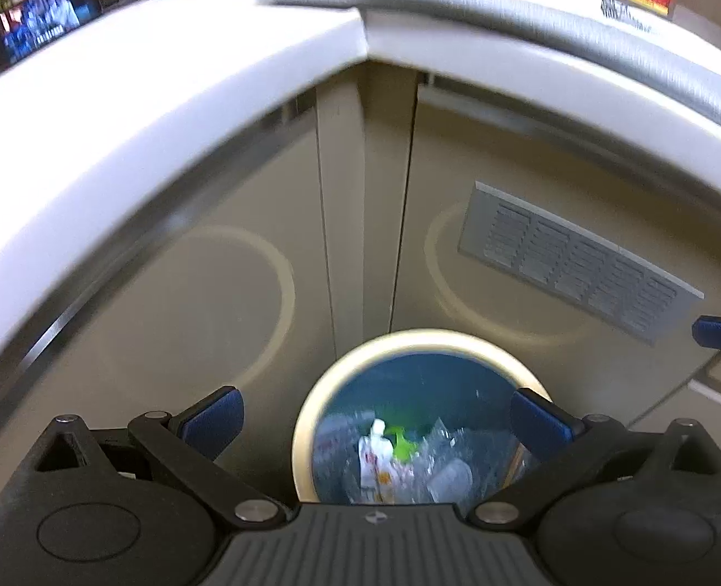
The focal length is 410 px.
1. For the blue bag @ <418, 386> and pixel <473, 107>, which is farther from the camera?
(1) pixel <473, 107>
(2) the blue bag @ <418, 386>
2
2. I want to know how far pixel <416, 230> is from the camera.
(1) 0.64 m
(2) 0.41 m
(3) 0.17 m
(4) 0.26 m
2
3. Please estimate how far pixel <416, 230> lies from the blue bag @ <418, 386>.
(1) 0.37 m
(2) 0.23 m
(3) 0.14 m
2
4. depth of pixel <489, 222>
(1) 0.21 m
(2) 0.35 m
2
